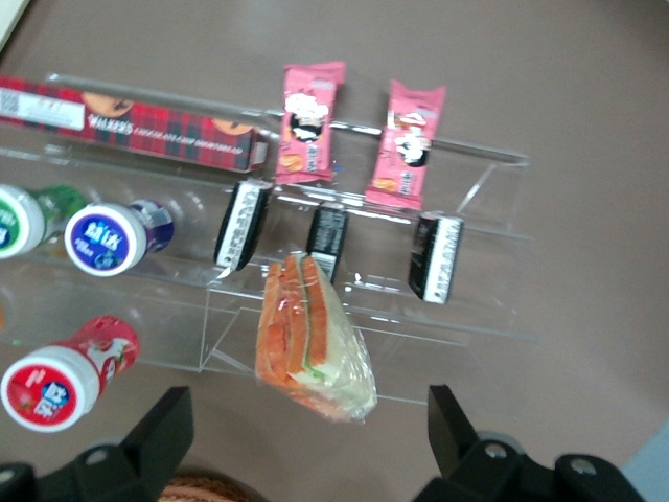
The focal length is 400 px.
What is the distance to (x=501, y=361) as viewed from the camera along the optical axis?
0.508m

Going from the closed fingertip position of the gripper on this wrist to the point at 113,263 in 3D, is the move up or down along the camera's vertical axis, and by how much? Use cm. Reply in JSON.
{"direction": "up", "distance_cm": 4.5}

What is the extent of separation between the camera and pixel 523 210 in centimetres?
47.3

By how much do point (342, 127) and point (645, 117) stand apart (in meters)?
0.347

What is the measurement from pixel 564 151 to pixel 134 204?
0.461 m

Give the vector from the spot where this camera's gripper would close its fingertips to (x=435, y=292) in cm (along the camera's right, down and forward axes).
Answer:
(9.2, -1.9, 18.9)

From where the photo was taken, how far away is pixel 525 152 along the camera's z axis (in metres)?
0.461

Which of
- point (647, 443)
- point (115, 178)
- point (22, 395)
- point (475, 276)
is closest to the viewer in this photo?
point (22, 395)

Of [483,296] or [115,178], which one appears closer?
[115,178]

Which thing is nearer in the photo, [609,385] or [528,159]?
[528,159]

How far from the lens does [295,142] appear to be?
0.394 metres

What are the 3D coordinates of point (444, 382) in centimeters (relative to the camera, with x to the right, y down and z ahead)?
(13.5, 16.7, 51.4)

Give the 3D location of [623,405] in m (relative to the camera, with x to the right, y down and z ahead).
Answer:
(0.372, 0.201, 0.521)

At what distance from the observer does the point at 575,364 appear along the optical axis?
1.674 feet

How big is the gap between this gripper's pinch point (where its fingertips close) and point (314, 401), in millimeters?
136

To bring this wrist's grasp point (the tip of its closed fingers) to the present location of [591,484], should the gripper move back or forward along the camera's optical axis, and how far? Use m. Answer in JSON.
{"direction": "back", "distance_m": 0.071}

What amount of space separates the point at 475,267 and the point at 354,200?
0.166m

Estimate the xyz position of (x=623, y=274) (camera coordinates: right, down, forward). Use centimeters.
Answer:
(34.8, 2.8, 48.9)

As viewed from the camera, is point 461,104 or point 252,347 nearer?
point 461,104

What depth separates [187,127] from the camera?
347 mm

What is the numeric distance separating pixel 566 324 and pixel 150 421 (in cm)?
51.5

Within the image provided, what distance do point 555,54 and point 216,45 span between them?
374 millimetres

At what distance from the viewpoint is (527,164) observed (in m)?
0.463

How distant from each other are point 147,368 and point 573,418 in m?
0.556

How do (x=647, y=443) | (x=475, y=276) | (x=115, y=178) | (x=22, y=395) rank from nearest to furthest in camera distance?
(x=22, y=395) < (x=115, y=178) < (x=475, y=276) < (x=647, y=443)

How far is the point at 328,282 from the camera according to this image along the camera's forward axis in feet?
1.025

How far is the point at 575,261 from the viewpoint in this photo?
1.593 feet
